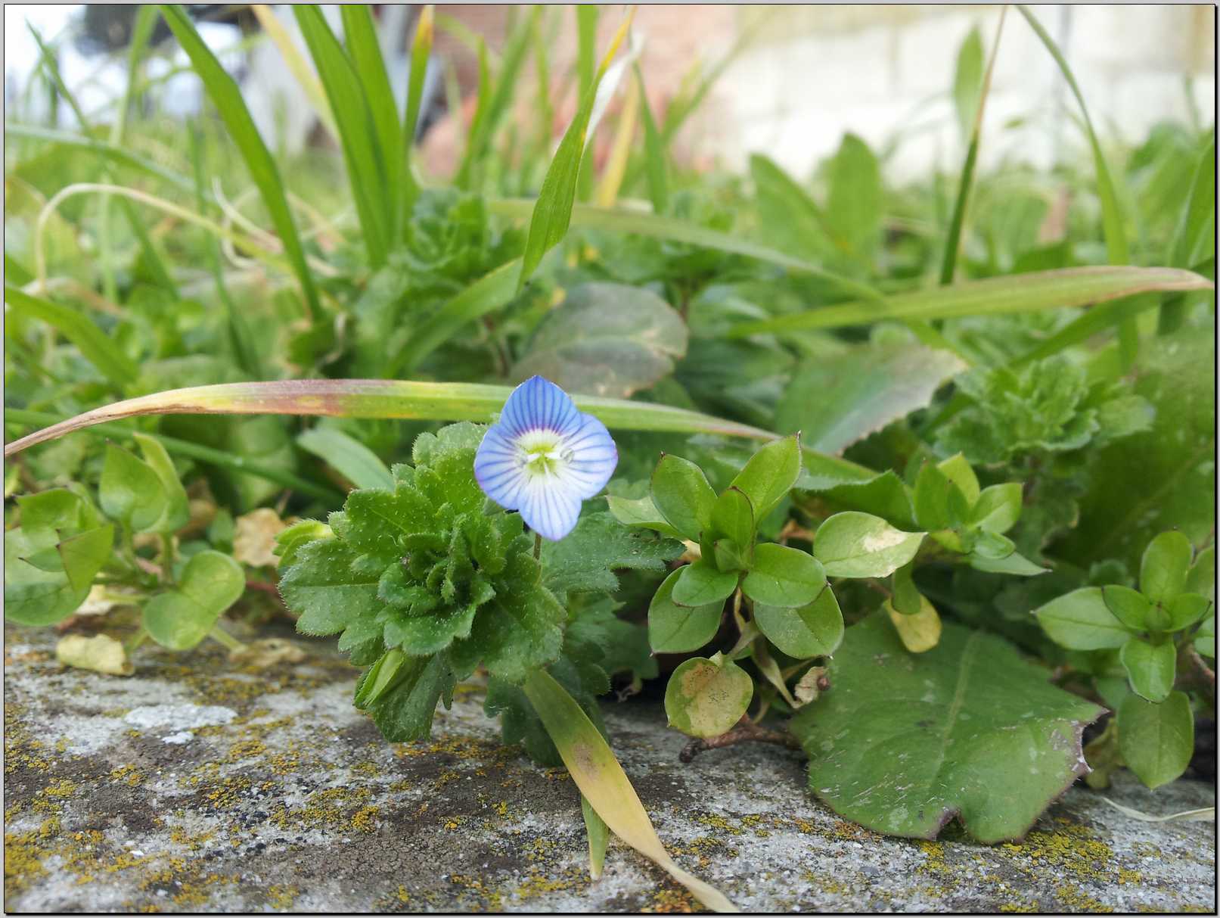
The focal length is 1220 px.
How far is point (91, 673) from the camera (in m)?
0.098
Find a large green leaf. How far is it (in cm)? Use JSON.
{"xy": [992, 297], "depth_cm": 11.1}
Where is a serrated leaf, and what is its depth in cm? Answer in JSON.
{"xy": [941, 735], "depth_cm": 9.1}
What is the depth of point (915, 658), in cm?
9.8
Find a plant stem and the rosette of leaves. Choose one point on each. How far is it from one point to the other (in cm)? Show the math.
Plant stem: at (737, 738), depth ≈ 9.0 cm
Rosette of leaves: at (461, 595), depth ≈ 7.9 cm
Offset in the image plane ≈ 2.2 cm
Depth offset = 9.0 - 7.9 = 1.1 cm
Straight-line distance = sqrt(offset in the image plane^2 + depth offset^2) = sqrt(2.2^2 + 1.1^2) = 2.5 cm
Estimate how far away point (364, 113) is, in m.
0.114
